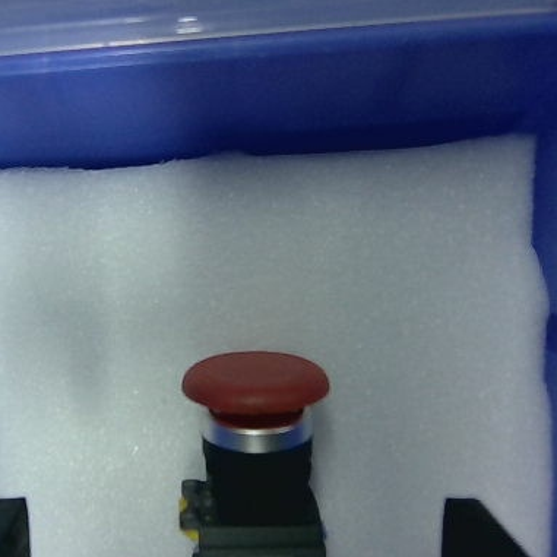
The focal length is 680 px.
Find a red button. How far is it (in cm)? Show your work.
Location: (241, 383)
Edges: (183, 386), (327, 380)
Apparent span = sqrt((327 - 183)^2 + (386 - 380)^2) = 144 px
Real span: about 3.7 cm
Distance = focal length * real span / apparent span = 680 * 3.7 / 144 = 17.5 cm
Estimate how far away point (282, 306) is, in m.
0.198
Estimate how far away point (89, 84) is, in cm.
16.6
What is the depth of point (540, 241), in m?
0.193
